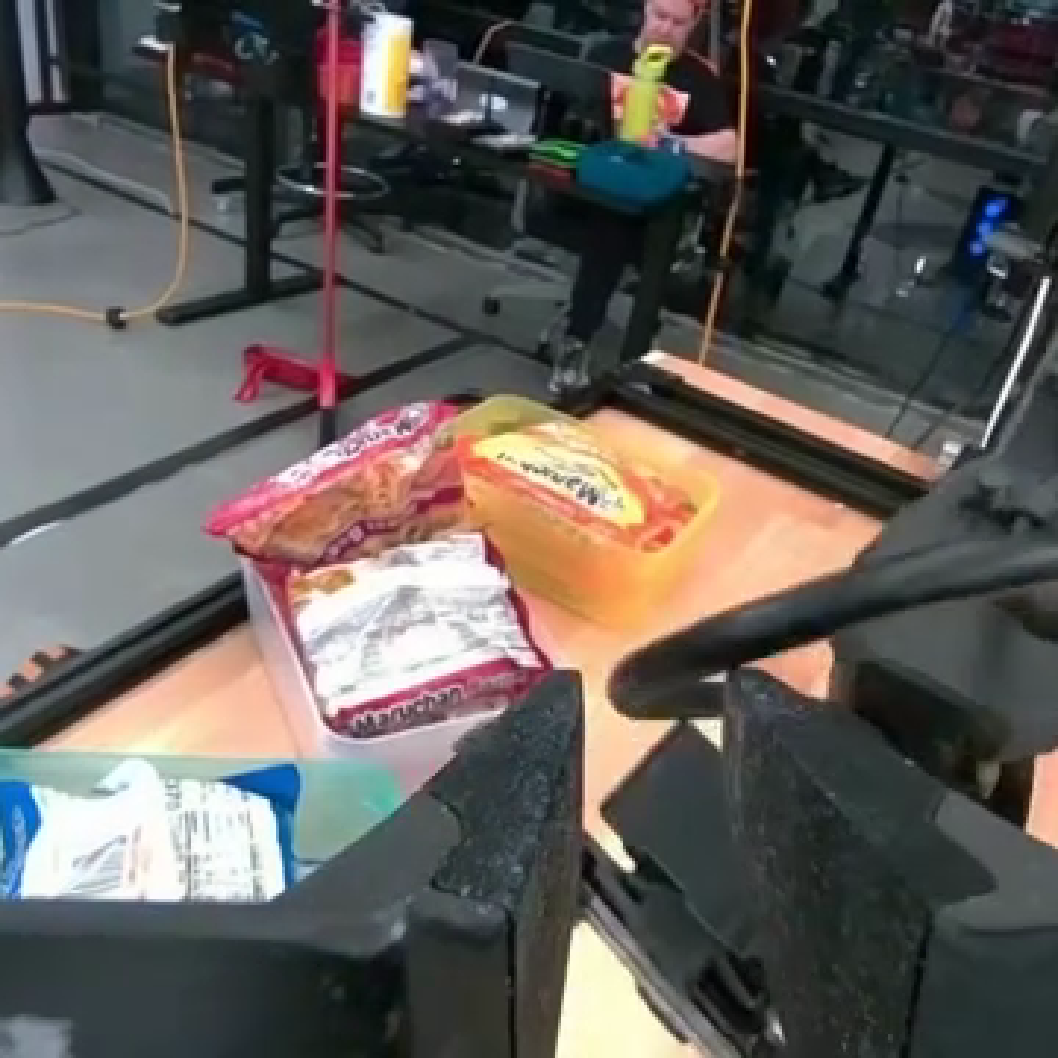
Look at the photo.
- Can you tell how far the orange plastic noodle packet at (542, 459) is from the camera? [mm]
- about 614 mm
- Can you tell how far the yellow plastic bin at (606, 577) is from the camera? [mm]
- about 585 mm
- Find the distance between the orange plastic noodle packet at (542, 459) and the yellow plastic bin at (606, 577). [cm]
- about 9 cm
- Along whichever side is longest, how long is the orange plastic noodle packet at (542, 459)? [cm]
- about 14 cm
